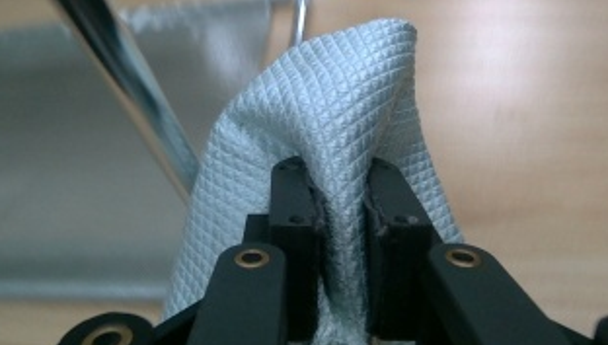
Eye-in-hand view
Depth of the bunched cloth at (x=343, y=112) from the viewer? Approx. 9.5 cm.
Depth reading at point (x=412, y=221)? Approx. 7.8 cm.
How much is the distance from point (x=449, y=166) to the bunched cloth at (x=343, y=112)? Approx. 13.5 cm.
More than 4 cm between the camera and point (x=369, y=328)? Yes.
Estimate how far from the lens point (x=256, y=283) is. Approx. 6.6 cm.
